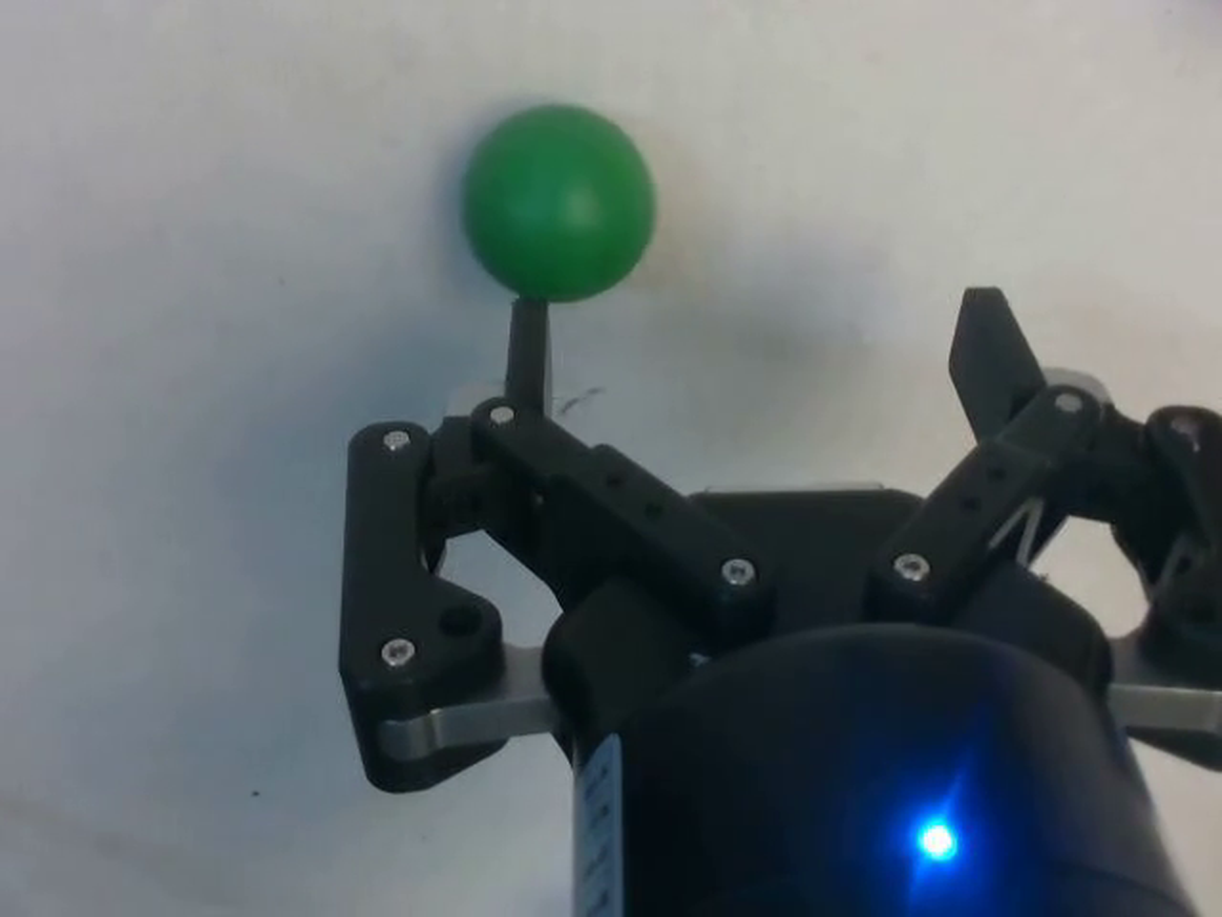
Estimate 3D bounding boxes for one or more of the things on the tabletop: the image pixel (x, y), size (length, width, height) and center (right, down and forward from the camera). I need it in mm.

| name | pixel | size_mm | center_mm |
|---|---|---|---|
| green ball | [558, 205] | [41, 36, 42] | [-11, -62, 265] |

